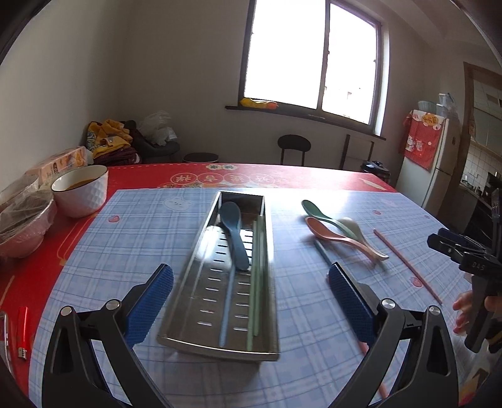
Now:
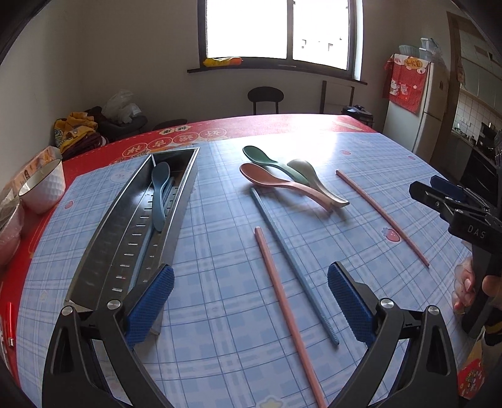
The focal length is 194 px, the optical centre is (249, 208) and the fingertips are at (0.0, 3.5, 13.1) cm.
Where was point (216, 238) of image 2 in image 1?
[297, 281]
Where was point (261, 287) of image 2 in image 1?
[338, 319]
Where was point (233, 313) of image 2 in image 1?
[321, 340]
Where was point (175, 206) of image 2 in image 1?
[266, 251]
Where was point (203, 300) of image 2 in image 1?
[297, 331]
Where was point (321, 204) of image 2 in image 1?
[369, 257]
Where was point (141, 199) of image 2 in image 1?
[211, 234]
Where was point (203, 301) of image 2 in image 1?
[297, 332]
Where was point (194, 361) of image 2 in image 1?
[295, 381]
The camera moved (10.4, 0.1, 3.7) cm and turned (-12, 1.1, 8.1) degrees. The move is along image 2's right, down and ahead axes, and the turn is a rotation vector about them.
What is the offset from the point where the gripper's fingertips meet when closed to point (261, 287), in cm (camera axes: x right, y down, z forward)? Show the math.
Match in image 1: (338, 319)
Lens distortion: too large to triangulate
Depth: about 16.8 cm
Right of the camera: about 1.1 cm
Down from the camera: about 7.2 cm
From the fingertips = (right, down, depth) - fingertips = (1.1, 7.2, 16.8) - (0.0, 3.5, 13.1) = (1.1, 3.7, 3.7) cm
Would the fingertips close on that exact spot? no
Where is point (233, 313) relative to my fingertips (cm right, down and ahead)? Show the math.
Match in image 1: (321, 340)
Lens distortion: too large to triangulate
Depth: about 14.8 cm
Right of the camera: about -1.4 cm
Down from the camera: about 9.0 cm
From the fingertips = (right, down, depth) - fingertips = (-1.4, 9.0, 14.8) - (0.0, 3.5, 13.1) = (-1.4, 5.5, 1.7) cm
Would the fingertips close on that exact spot? no
